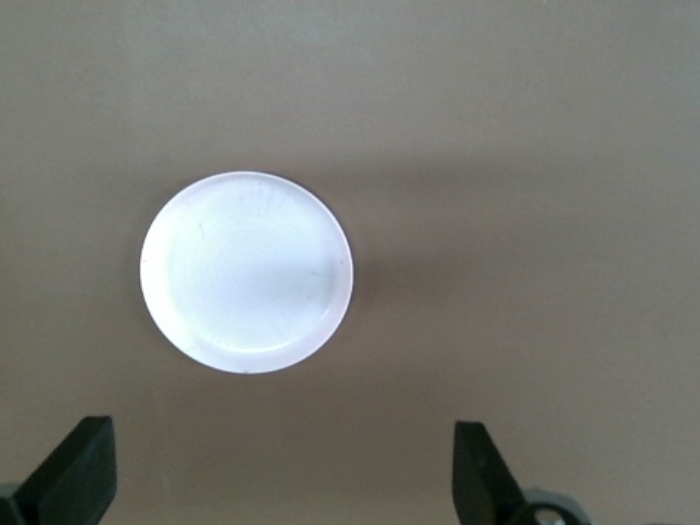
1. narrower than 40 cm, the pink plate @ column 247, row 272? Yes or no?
Yes.
